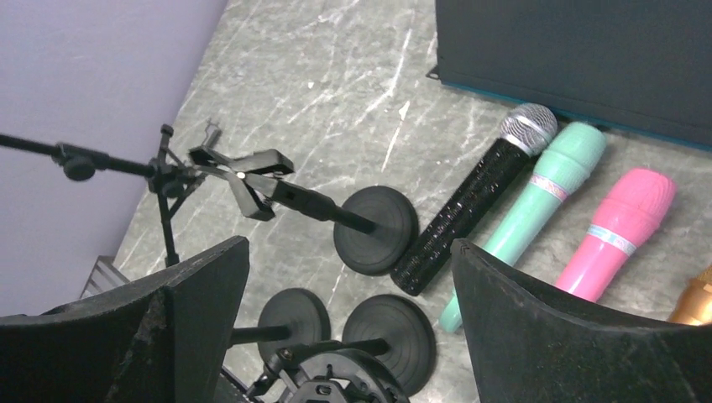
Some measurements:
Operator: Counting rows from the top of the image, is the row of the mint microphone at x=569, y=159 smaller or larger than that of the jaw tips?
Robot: Smaller.
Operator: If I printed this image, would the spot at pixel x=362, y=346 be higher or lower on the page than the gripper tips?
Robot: Lower.
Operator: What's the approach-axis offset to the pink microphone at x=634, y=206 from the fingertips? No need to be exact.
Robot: About 4 inches.
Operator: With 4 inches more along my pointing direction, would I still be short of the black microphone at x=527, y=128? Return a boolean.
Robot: True
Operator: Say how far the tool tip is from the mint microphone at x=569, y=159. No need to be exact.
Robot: About 10 inches.
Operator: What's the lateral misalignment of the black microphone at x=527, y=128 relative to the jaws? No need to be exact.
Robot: Right: 6 inches.
